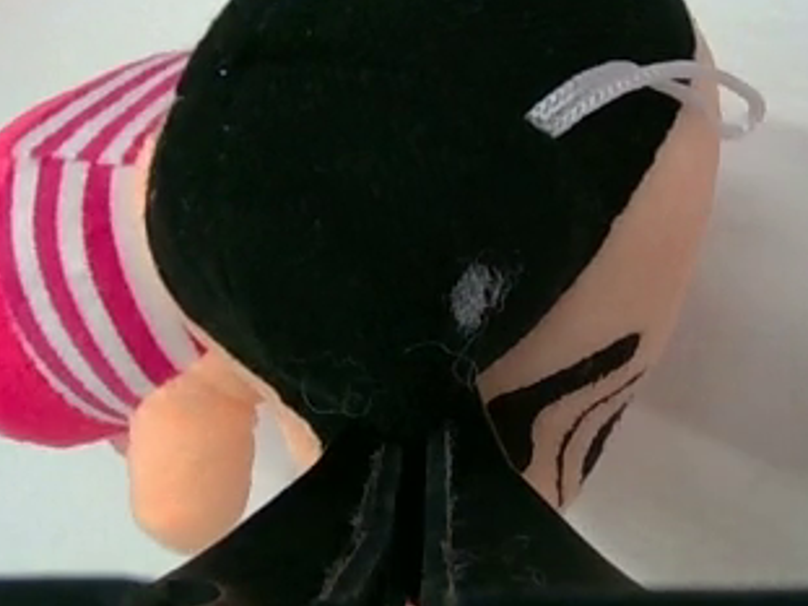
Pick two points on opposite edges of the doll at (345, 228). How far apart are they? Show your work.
Real size ≈ 7.8 cm
Edge pixels: (202, 42), (557, 504)
Apparent size = √((557 − 202)² + (504 − 42)²) = 583 px
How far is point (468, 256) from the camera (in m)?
0.12
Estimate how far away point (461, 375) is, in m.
0.12
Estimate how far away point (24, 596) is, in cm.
3.4
